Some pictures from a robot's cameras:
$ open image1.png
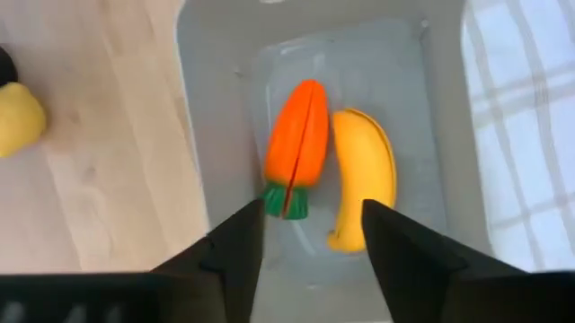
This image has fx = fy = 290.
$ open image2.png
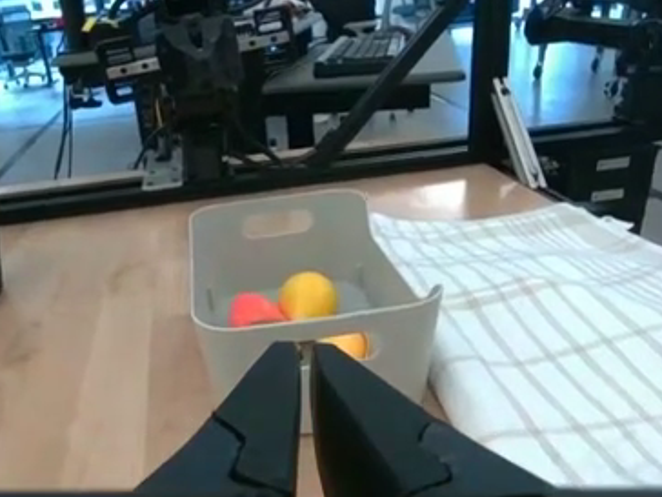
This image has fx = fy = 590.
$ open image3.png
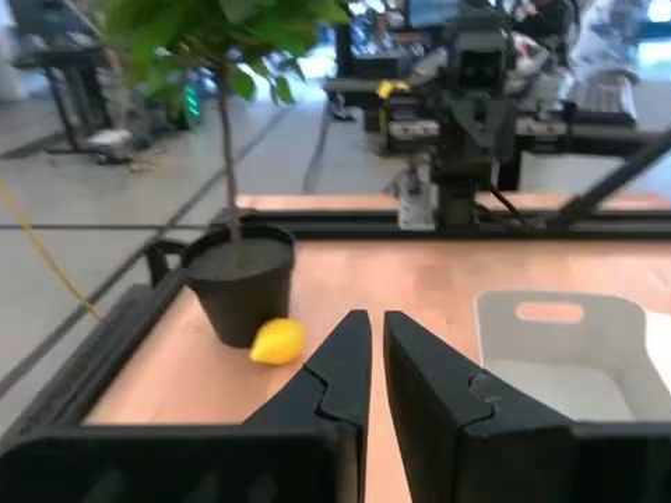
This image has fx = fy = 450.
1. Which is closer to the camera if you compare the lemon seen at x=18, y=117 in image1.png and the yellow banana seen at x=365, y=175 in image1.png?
yellow banana
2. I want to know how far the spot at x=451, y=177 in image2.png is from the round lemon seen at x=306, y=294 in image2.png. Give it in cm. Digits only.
42.1
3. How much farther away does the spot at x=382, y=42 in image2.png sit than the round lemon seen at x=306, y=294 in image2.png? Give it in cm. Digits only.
84.6
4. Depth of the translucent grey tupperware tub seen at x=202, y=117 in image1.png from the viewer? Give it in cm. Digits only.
16.0
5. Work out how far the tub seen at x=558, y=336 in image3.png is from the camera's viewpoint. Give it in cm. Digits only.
41.2
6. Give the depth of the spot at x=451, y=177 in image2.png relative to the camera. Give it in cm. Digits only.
77.0
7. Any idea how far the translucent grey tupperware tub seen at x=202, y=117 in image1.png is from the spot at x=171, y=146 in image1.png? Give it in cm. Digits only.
8.7
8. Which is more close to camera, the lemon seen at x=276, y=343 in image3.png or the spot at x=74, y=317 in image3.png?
lemon seen at x=276, y=343 in image3.png
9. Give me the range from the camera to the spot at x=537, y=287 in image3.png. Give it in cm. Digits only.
55.1
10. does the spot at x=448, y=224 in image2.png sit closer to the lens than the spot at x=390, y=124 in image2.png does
Yes.
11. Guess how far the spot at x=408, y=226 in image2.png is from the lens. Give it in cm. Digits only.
59.5
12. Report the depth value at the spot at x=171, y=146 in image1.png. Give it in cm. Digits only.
23.2
